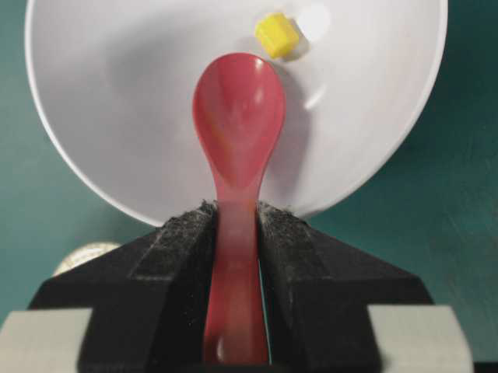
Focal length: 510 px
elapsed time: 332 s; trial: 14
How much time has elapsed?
332 s

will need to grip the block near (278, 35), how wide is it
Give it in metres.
0.014 m.

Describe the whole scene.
A black gripper with pale parts at its sides holds a red spoon over a white bowl. A small yellow block sits inside the bowl. The surface underneath is dark green, and a pale rounded object is partly visible at the lower left.

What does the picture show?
A gripper is holding a red spoon above a white bowl with a small yellow block in it.

